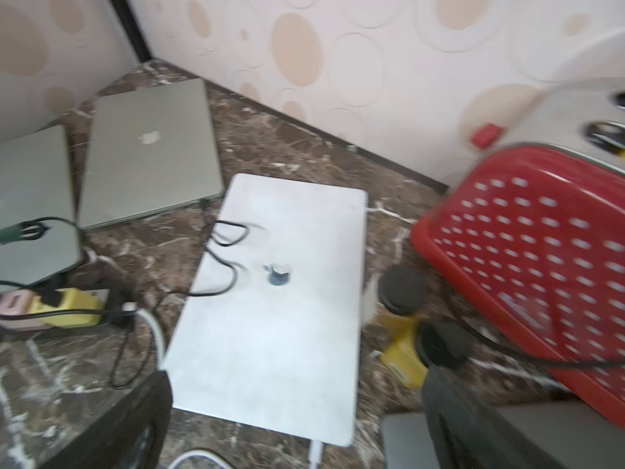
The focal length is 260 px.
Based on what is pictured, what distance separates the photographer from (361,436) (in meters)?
0.267

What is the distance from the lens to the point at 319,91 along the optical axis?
1.557 ft

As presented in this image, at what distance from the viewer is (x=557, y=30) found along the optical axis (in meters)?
0.287

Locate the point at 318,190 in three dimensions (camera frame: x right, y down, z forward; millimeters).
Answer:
(8, -64, 407)

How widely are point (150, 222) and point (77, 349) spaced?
0.558 feet

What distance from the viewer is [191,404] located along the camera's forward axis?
26.1 cm

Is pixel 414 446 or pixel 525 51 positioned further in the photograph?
pixel 525 51

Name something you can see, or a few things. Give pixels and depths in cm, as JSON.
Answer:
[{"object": "white connector", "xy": [315, 448], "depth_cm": 26.3}]

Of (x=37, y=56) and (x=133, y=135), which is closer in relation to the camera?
(x=133, y=135)

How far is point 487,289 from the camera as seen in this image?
12.20 inches

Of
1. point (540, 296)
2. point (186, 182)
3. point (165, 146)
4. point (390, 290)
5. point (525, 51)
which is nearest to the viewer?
point (390, 290)

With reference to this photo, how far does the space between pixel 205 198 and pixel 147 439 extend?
353 mm

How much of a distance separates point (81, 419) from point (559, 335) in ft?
1.619

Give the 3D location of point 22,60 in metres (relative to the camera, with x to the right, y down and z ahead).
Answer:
(-0.551, -0.308, 0.467)

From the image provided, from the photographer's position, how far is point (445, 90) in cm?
37.5

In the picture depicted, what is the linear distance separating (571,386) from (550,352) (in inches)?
1.50

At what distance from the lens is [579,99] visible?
0.849 feet

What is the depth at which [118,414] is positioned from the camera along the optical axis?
69 mm
